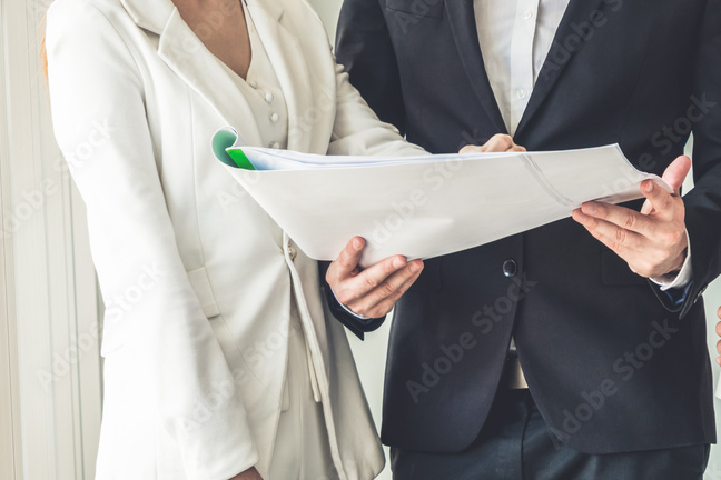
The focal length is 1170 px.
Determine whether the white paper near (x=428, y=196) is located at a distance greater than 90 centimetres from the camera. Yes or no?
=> yes
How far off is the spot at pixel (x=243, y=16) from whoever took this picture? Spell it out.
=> one hundred sixty-one centimetres
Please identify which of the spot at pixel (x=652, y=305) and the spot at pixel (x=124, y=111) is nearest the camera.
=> the spot at pixel (x=124, y=111)
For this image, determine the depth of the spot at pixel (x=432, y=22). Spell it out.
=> one hundred seventy-six centimetres
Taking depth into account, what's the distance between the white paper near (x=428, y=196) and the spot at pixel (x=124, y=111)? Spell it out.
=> thirty-eight centimetres
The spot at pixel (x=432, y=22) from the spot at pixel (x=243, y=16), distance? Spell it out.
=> thirty-one centimetres
